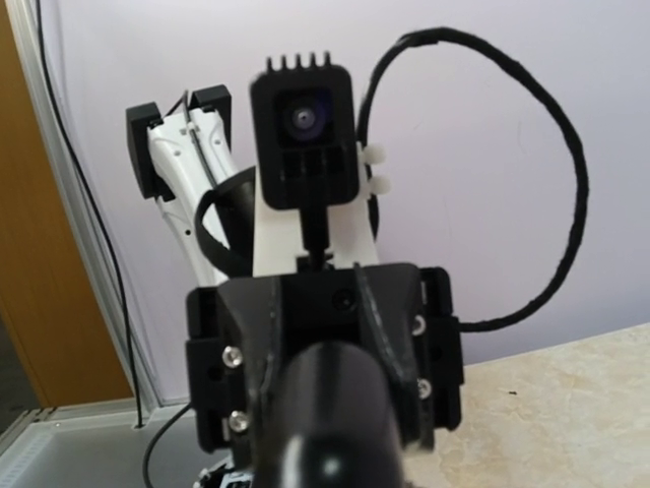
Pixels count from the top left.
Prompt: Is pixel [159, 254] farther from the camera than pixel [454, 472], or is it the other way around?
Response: Pixel [159, 254]

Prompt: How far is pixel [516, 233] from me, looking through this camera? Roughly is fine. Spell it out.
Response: Sixty-nine centimetres

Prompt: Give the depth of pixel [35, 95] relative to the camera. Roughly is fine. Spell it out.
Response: Sixty-three centimetres

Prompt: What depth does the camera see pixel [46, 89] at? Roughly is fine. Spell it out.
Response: Sixty-four centimetres

